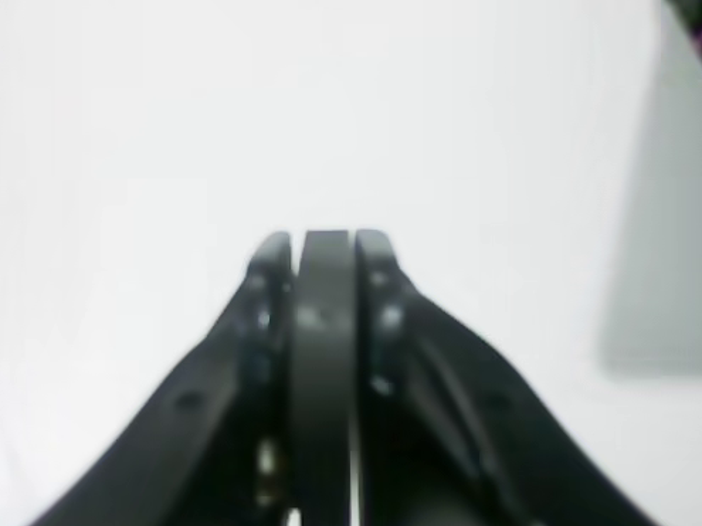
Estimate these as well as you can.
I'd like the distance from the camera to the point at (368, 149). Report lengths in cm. approximately 28.3 cm
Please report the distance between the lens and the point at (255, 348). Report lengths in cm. approximately 9.2 cm
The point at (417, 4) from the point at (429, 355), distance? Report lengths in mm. approximately 276 mm
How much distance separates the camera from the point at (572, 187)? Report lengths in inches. approximately 12.3 in
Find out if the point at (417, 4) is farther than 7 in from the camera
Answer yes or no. yes
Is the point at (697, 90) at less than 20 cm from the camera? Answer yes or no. no
